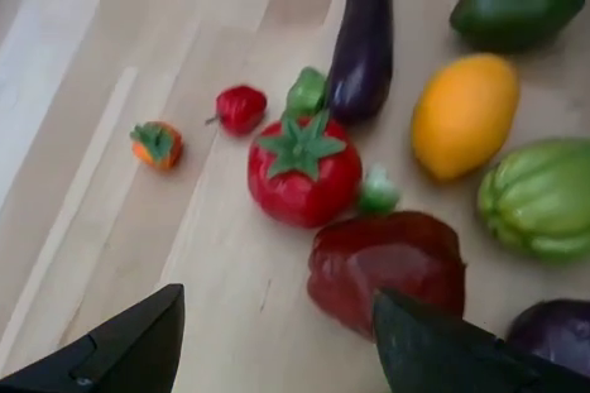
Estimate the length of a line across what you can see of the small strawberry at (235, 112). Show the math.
Physical size ~ 3.7 cm
Edges: (222, 126), (259, 89)
Size in pixels = sqrt((259 - 222)**2 + (126 - 89)**2) = 52 px
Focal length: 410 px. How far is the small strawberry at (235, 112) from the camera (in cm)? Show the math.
Distance = focal length * physical size / size in pixels = 410 * 3.7 / 52 = 29.2 cm
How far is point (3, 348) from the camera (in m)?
0.29
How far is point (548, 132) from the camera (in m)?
0.28
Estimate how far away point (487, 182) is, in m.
0.24
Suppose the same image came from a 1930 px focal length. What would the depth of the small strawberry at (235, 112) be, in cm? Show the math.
Distance = focal length * physical size / size in pixels = 1930 * 3.7 / 52 = 137.3 cm
